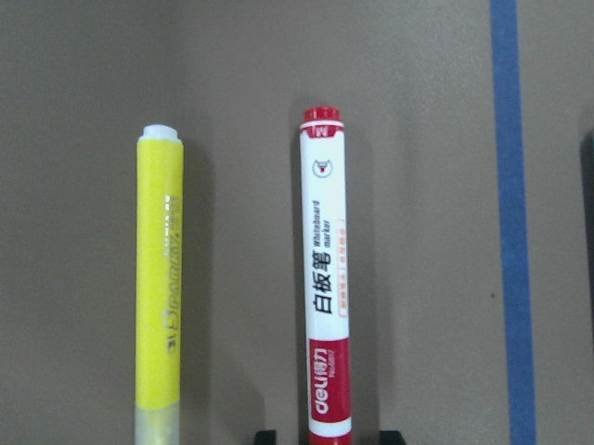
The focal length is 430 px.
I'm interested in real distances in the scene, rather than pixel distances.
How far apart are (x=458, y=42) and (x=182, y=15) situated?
0.343ft

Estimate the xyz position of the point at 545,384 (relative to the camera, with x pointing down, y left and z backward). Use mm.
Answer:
(60, -94, -162)

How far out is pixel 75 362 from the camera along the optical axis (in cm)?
16.3

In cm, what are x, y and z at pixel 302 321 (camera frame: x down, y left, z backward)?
(3.7, -0.2, -16.2)

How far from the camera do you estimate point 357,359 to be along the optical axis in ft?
0.532

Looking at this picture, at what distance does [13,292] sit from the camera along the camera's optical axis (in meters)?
0.162

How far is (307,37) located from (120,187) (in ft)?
0.297

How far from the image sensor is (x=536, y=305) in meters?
0.162

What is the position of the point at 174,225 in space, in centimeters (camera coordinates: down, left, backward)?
(0.1, 4.3, -15.2)

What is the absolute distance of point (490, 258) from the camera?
16.2 cm

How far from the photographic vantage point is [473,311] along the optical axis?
6.37 inches

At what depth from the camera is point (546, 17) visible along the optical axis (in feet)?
0.530

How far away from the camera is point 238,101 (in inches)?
6.38

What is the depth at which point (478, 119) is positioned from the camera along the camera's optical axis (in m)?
0.162

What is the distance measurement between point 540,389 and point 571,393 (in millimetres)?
12

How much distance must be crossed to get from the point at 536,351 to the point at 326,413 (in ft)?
0.274

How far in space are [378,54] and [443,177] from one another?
5.2 centimetres
